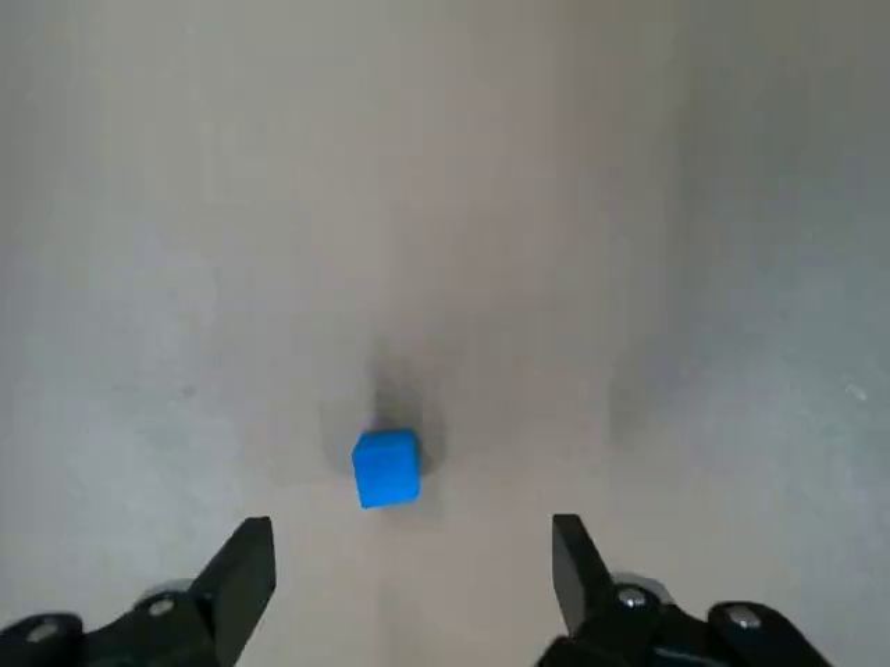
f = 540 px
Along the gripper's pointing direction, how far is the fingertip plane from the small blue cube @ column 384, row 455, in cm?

1.8

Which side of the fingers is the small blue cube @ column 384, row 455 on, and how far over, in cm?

1.1 to the left

